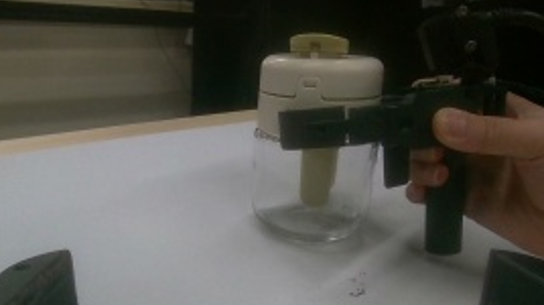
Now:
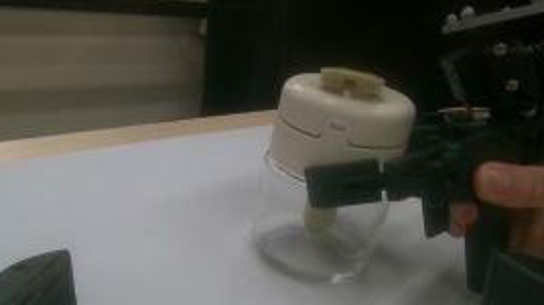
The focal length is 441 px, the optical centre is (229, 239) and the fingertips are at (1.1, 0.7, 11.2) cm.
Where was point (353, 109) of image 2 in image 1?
[322, 67]
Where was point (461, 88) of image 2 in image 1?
[431, 56]
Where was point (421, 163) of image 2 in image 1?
[380, 108]
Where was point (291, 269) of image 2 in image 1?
[289, 231]
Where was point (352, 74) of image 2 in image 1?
[316, 36]
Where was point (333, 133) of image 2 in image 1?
[307, 90]
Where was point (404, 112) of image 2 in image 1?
[370, 67]
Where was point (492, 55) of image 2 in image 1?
[456, 19]
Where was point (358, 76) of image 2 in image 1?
[322, 36]
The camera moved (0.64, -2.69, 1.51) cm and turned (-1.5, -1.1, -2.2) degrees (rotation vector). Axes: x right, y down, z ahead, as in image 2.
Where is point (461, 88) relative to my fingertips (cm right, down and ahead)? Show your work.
Same point in image 1: (431, 56)
Lens distortion: small
Without the rotation = (431, 56) rotated by (1.5, 1.1, 2.2) degrees = (451, 49)
Shift in y = 49 - 88 = -39 px
Pixels from centre = 49 - 239 = -190 px
Depth = (focal length × move down - pixels from centre × move ahead) / shift = (441 × (-2.69) - (-190) × 1.51) / (-39) = (-1186.29 - (-286.9)) / (-39) = -899.39 / (-39) = 23.1 cm
Right of the camera = (x - centre x) × depth / focal length = (461 - 229) × 23.1 / 441 = 12.2 cm
Down from the camera = (y - centre y) × depth / focal length = (88 - 239) × 23.1 / 441 = -7.9 cm
From the fingertips = (right, down, depth) - fingertips = (12.2, -7.9, 23.1) - (1.1, 0.7, 11.2) = (11.1, -8.6, 11.9) cm
Between the fingers? no
